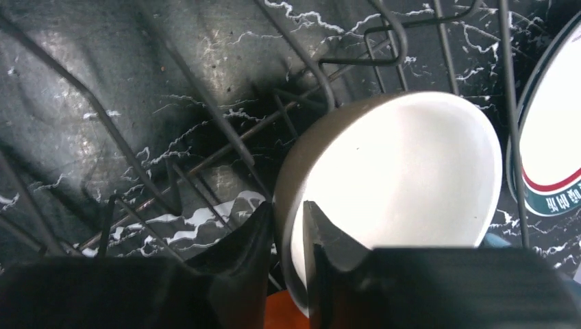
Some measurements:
> Work out how far the bowl at column 397, row 186 is from the camera's viewpoint. [meters] Round it. Just the number.
0.18
> Pixel column 151, row 75 and the bowl at column 397, row 186: distance? [meters] Round it. Just the number.
0.15
> Distance to pixel column 477, row 17 exceeds distance to pixel column 22, row 238 by how much? [meters] Round it. Just the number.
0.06
> Estimate depth: pixel column 559, row 225. [meters] Round it. Just the number.
0.37
> In this picture, how far from the camera is pixel column 47, row 124? [meters] Round it. Just the number.
0.14
> Guess how far pixel column 151, row 75 is from the lens. [meters] Round it. Just the number.
0.15
> What's the range from the camera to pixel column 303, row 184? [meters] Round it. Just the number.
0.11
